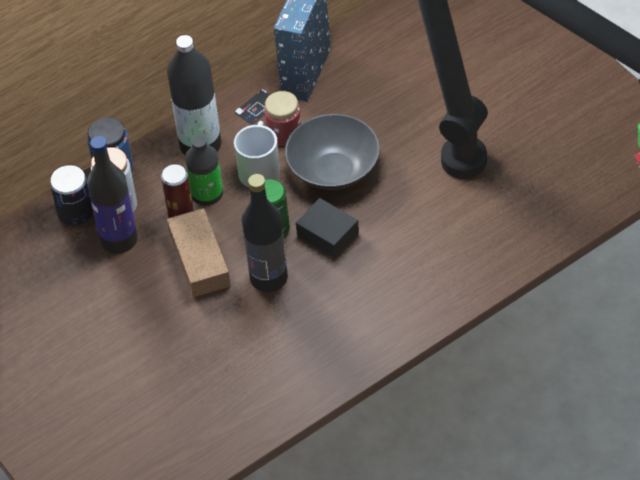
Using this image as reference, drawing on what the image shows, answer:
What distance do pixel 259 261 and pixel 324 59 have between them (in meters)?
0.618

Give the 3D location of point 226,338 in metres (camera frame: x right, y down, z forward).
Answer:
(-0.181, 0.191, 4.288)

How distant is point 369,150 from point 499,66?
1.218 ft

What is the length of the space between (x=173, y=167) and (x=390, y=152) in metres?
0.467

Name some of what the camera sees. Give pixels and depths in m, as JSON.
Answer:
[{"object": "bottle", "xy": [203, 172], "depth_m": 4.411}, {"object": "can", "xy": [71, 195], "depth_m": 4.400}]

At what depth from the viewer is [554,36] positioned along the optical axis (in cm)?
472.3

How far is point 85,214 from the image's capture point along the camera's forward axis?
446.3cm

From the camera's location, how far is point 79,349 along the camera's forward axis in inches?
168.99

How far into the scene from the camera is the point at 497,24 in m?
4.754

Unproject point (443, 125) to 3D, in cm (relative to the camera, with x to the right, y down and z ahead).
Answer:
(24.6, -22.8, 440.1)

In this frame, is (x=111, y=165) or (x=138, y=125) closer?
(x=111, y=165)

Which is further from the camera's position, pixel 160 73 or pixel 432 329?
pixel 160 73

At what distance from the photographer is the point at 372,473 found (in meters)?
4.943

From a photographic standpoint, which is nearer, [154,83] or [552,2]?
[552,2]

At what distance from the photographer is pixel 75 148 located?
16.610 feet

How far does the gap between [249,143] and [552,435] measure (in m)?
1.028

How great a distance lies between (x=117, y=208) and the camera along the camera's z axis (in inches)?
170.20

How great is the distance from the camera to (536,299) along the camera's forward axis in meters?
5.210
